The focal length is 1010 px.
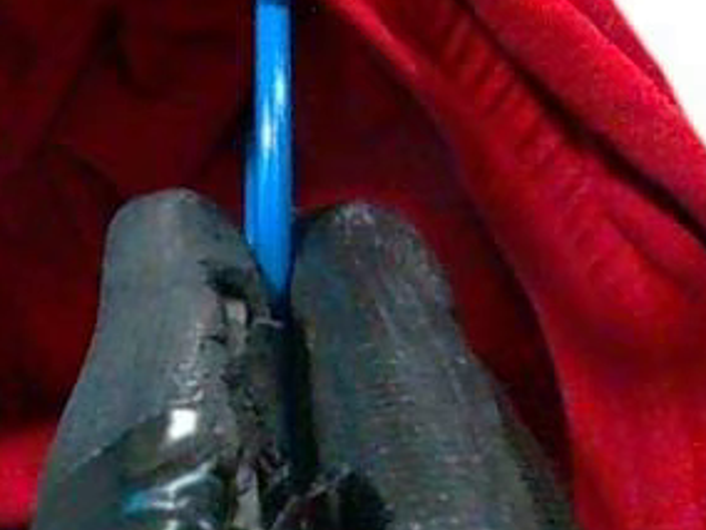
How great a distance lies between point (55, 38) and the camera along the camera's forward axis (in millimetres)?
129

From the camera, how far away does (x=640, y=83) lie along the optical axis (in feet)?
0.407

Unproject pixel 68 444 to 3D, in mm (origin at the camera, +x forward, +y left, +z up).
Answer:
(62, 18, -11)

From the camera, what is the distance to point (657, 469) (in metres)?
0.137

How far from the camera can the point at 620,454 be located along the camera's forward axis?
0.454 feet

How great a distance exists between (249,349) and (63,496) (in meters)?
0.016

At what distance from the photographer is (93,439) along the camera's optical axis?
61 millimetres

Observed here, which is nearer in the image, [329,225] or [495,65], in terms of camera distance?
[329,225]

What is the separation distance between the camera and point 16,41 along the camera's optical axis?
127mm

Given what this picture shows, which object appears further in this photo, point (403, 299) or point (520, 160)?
point (520, 160)

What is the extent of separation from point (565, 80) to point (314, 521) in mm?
77

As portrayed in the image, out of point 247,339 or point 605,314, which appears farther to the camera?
point 605,314

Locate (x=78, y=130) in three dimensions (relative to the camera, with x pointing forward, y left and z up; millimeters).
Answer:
(142, 40, 19)

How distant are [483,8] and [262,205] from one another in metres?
0.047

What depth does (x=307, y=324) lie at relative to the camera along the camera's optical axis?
7.6 cm

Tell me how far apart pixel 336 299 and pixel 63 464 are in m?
0.024

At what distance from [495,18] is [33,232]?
7.7 cm

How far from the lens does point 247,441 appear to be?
0.206ft

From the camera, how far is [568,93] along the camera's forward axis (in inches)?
4.90

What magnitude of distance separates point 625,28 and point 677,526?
0.063 meters

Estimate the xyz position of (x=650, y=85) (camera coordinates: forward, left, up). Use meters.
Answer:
(0.125, -0.035, 0.021)
